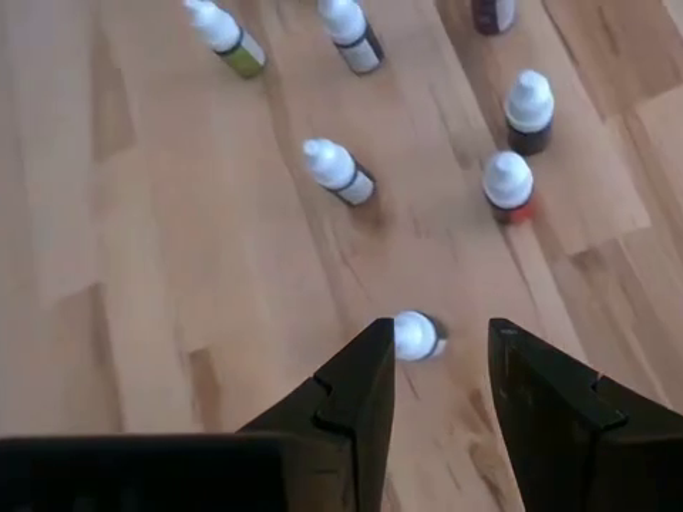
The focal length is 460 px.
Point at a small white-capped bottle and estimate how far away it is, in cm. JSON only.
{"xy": [416, 337], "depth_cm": 15.6}
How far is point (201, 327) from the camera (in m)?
0.228
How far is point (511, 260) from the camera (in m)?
0.194
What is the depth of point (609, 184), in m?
0.190
